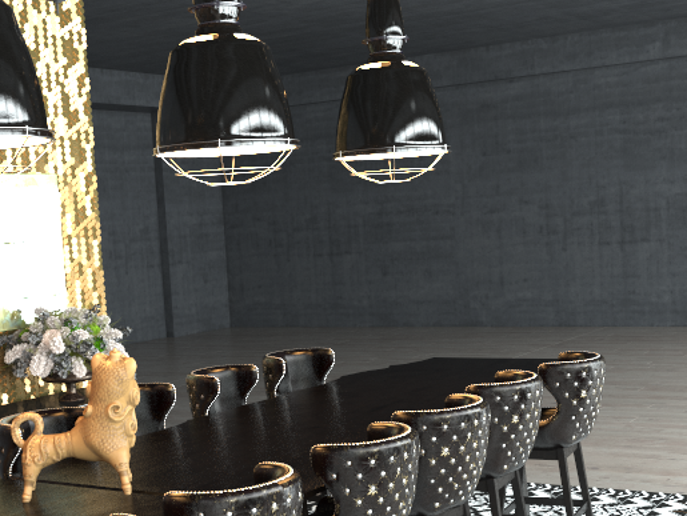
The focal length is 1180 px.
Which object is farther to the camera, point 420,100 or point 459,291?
point 459,291

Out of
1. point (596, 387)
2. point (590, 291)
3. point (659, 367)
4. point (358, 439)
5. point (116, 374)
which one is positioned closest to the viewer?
point (116, 374)

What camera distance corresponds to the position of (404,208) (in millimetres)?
19553

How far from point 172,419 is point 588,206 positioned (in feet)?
28.7

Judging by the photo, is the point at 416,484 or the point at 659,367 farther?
the point at 659,367

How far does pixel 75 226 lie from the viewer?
28.5 ft

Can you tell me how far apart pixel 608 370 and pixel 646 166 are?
5149 millimetres

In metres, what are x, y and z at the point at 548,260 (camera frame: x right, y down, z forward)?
(3.13, 0.05, 18.36)

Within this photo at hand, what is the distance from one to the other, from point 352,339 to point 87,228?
9.67 metres

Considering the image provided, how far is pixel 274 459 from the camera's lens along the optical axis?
15.3 ft

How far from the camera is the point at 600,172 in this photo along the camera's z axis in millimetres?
17889

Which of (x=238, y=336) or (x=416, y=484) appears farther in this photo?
(x=238, y=336)

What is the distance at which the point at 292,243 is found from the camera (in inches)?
815

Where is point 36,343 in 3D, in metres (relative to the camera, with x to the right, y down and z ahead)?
(-2.05, 0.57, 7.76)

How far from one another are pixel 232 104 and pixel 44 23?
429 centimetres

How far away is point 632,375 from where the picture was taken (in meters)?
12.8

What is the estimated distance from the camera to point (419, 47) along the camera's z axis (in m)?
18.1

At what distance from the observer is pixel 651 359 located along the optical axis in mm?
14016

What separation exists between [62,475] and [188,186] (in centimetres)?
1622

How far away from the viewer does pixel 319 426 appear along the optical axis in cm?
539

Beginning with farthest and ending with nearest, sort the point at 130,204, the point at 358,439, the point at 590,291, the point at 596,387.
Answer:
the point at 130,204 → the point at 590,291 → the point at 596,387 → the point at 358,439

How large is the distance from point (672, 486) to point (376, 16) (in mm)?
3727

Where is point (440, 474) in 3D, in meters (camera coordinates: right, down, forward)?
(0.38, 0.85, 4.62)
